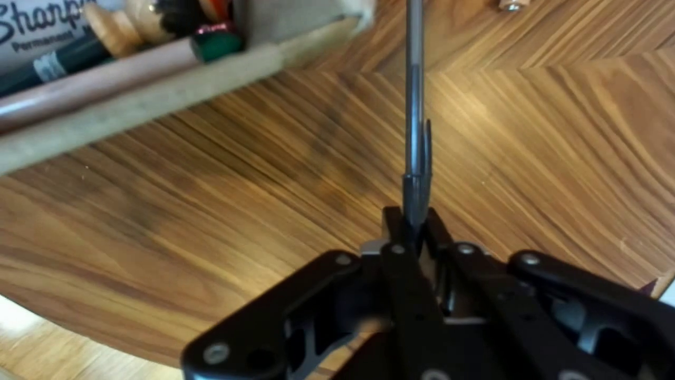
Does the surface at [364, 283] lie beyond 5.9 centimeters of the camera? Reply YES or NO. Answer: YES
Does the surface at [623, 199] lie beyond 50 centimeters of the camera? Reply YES or NO. Answer: NO
Does the surface at [229, 64] lie beyond 3.7 centimeters of the camera? Reply YES or NO. Answer: YES
Does the surface at [200, 216] lie beyond 40 centimeters of the camera? Reply YES or NO. Answer: NO
Does the surface at [444, 20] lie beyond 9.7 centimeters of the camera? Reply YES or NO. Answer: YES
